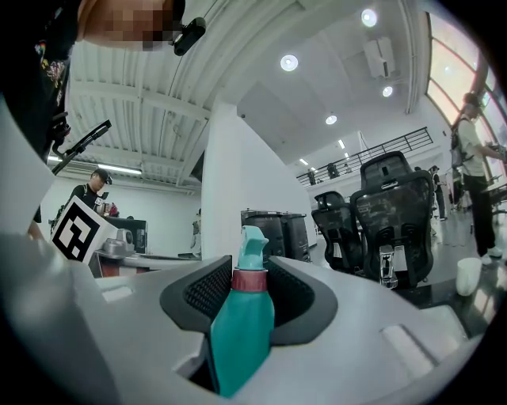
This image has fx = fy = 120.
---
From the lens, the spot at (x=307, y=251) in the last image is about 1.76 meters away.
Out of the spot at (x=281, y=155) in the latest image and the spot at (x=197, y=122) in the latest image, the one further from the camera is the spot at (x=281, y=155) in the latest image.
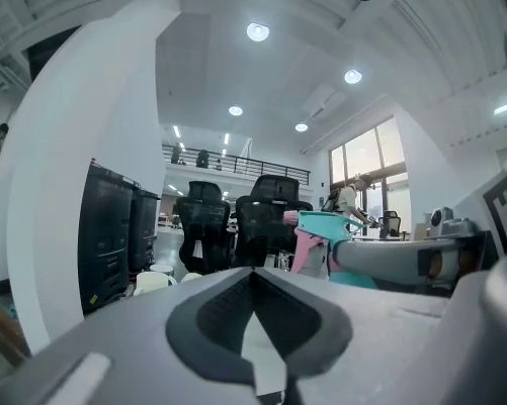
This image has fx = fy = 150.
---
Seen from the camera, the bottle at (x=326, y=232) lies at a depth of 0.15 meters.
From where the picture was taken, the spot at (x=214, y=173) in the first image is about 0.89 meters away.
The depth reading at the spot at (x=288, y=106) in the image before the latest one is 4.12 meters.
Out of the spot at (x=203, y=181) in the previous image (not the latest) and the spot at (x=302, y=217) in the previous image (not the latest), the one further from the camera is the spot at (x=302, y=217) in the previous image (not the latest).
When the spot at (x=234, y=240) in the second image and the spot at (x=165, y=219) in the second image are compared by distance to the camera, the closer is the spot at (x=234, y=240) in the second image.
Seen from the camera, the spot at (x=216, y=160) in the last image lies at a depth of 6.17 meters.
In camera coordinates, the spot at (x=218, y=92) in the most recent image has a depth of 4.67 meters.
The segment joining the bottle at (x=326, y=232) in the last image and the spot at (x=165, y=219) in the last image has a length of 7.72 meters.
